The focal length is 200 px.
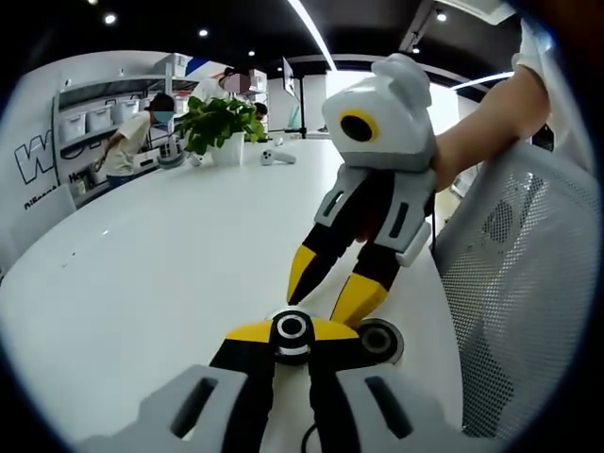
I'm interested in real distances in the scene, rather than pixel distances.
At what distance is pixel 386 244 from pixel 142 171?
93.59 inches

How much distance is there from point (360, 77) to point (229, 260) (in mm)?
5913

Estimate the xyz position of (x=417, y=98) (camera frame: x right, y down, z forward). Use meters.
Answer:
(0.079, -0.086, 0.092)

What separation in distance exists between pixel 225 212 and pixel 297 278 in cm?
22.8

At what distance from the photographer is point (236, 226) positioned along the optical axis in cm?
28.2

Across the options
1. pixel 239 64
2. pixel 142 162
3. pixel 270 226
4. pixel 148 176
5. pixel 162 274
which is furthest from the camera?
pixel 239 64

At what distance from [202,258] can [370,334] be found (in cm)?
19.6

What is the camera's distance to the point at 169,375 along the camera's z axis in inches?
3.58

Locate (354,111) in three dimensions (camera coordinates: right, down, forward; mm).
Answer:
(35, -74, 105)

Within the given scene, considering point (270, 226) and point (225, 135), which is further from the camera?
point (225, 135)

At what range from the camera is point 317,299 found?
0.17 meters

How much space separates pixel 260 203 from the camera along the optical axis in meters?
0.36

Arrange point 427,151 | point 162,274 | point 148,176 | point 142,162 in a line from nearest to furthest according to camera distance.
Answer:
point 427,151
point 162,274
point 148,176
point 142,162

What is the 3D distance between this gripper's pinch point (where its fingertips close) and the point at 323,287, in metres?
0.07

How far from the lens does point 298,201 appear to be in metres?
0.36

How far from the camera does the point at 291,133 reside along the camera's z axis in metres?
1.96

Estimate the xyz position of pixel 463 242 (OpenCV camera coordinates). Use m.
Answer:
(0.198, 0.015, 0.177)

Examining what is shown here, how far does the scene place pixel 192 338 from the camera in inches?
4.89

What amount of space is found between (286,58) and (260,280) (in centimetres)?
554.5

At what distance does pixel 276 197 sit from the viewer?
38.4 centimetres

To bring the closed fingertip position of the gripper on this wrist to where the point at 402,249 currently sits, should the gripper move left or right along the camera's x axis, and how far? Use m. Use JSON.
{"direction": "right", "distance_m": 0.058}

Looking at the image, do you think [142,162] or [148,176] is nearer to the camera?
[148,176]

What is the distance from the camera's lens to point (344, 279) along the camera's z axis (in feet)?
0.61

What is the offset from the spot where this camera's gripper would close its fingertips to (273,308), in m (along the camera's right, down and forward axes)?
(-0.024, 0.007, 0.041)

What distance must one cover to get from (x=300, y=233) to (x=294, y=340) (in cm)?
16.3

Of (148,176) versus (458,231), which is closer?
(458,231)

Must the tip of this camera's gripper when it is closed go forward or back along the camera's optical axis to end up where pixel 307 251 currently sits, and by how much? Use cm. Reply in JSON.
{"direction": "forward", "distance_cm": 3.8}
